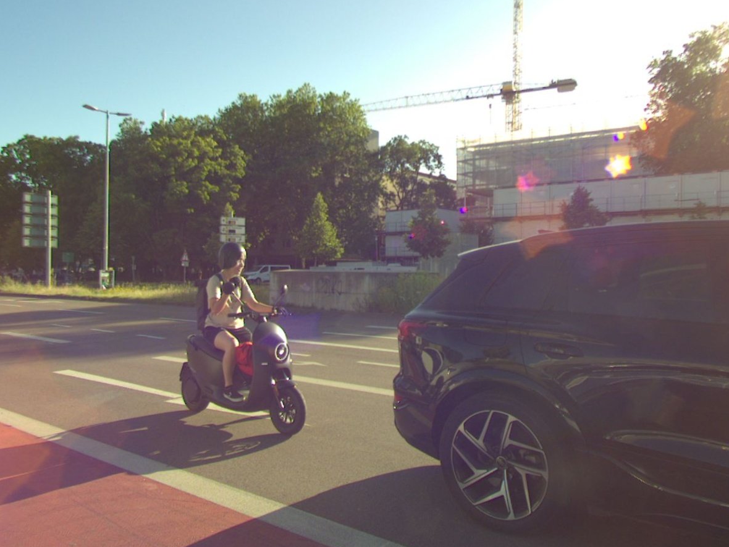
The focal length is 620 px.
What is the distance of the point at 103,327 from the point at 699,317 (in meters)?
14.4

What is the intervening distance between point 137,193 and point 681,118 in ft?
174

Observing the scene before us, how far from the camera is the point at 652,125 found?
6039cm

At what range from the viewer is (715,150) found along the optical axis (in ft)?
162

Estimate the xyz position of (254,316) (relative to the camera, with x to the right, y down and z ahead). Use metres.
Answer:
(-0.99, 0.37, 5.45)

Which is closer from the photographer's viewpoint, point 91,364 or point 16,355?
point 91,364

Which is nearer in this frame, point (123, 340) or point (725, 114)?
point (123, 340)

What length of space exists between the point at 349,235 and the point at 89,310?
190 feet

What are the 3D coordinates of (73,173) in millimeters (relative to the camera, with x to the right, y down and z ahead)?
(-36808, -12273, 76346)

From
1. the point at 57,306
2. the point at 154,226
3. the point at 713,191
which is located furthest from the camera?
the point at 154,226

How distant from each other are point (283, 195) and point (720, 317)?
237 ft

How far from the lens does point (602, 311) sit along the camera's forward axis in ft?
10.3

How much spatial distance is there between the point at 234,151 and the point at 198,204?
27.7 ft

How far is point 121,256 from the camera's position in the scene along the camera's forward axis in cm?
6599

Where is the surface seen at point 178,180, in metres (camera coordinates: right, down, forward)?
(-19.10, -9.22, 62.28)

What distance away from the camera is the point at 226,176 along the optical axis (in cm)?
6358

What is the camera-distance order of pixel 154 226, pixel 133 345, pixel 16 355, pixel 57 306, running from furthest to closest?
pixel 154 226 → pixel 57 306 → pixel 133 345 → pixel 16 355

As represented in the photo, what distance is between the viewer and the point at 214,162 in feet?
218

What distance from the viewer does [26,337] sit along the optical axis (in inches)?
508

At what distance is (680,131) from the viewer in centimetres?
5394

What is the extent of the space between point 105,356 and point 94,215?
6063cm

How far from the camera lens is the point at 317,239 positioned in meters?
40.8

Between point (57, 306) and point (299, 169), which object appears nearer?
point (57, 306)
